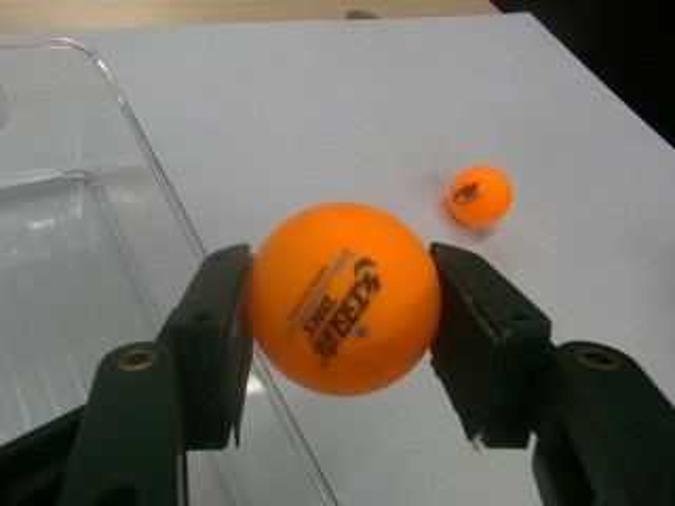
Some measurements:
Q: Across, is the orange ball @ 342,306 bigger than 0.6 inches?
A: yes
